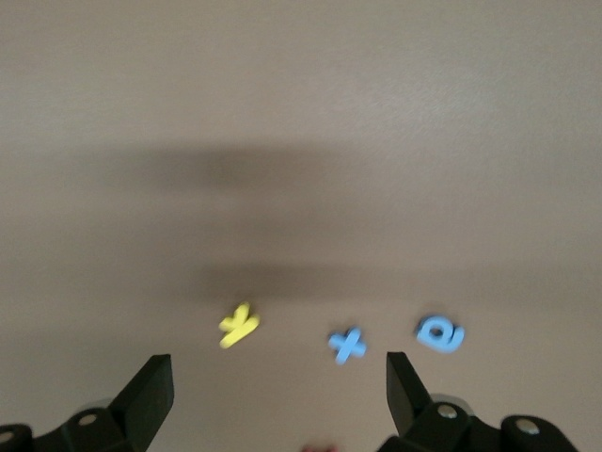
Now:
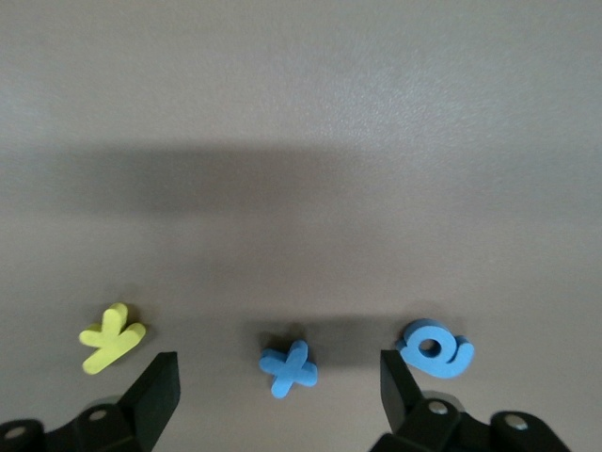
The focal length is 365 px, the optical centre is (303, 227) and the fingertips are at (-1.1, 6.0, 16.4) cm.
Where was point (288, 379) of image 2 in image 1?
[346, 353]
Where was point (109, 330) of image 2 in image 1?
[238, 320]
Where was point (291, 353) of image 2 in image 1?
[349, 335]
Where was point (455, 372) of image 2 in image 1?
[451, 349]
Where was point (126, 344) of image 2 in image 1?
[247, 329]
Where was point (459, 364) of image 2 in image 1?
[454, 343]
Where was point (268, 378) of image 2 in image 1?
[333, 351]
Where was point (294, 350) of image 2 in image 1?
[351, 333]
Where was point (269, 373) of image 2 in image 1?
[334, 348]
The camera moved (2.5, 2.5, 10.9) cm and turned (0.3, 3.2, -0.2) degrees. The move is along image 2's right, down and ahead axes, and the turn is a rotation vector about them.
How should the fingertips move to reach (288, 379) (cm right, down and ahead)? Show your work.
Match in image 1: (346, 353)
Lens distortion: small
With the camera's turn undone = (346, 353) rotated by (-0.3, -3.2, 0.2) degrees = (325, 355)
Shift in x = 325 - 288 = 37 px
Pixels from centre = 325 - 303 = 22 px
Depth = (focal length · move right - pixels from centre · move ahead) / shift = (365 · 2.5 - 22 · 10.9) / 37 = (912.5 - 239.8) / 37 = 672.7 / 37 = 18.2 cm
Right of the camera = (x - centre x) · depth / focal length = (288 - 303) · 18.2 / 365 = -0.7 cm
Down from the camera = (y - centre y) · depth / focal length = (379 - 227) · 18.2 / 365 = 7.6 cm
From the fingertips = (right, down, depth) - fingertips = (-0.7, 7.6, 18.2) - (-1.1, 6.0, 16.4) = (0.4, 1.6, 1.8) cm
Between the fingers? no
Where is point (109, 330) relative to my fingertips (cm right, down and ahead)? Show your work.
Match in image 1: (238, 320)
Lens distortion: small
With the camera's turn undone = (238, 320) rotated by (-0.3, -3.2, 0.2) degrees = (216, 323)
Shift in x = 216 - 109 = 107 px
Pixels from centre = 216 - 303 = -87 px
Depth = (focal length · move right - pixels from centre · move ahead) / shift = (365 · 2.5 - (-87) · 10.9) / 107 = (912.5 - (-948.3)) / 107 = 1860.8 / 107 = 17.4 cm
Right of the camera = (x - centre x) · depth / focal length = (109 - 303) · 17.4 / 365 = -9.2 cm
Down from the camera = (y - centre y) · depth / focal length = (330 - 227) · 17.4 / 365 = 4.9 cm
From the fingertips = (right, down, depth) - fingertips = (-9.2, 4.9, 17.4) - (-1.1, 6.0, 16.4) = (-8.1, -1.1, 1.0) cm
Between the fingers? no
